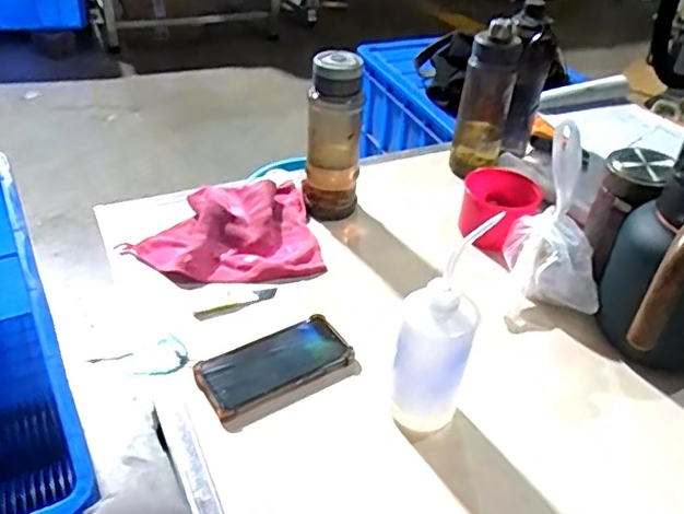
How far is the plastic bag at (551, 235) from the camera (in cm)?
75.9
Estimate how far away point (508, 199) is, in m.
0.850
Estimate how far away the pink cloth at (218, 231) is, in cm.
86.1
